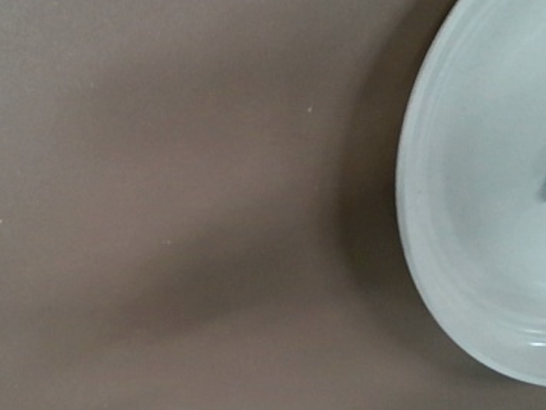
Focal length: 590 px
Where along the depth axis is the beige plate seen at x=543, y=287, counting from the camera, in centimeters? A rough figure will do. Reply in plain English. In camera coordinates, the beige plate seen at x=543, y=287 has a depth of 27 cm.
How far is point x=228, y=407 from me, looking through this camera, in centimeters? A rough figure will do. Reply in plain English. The z-distance from the camera to point x=228, y=407 is 26 cm.
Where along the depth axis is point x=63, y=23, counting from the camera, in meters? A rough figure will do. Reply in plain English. Seen from the camera, point x=63, y=23 lies at a depth of 0.20 m.
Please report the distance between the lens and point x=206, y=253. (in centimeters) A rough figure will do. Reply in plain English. The distance between the lens and point x=206, y=253 is 24 cm.
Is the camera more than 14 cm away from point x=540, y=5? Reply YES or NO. YES.
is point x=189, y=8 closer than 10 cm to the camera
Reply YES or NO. NO.
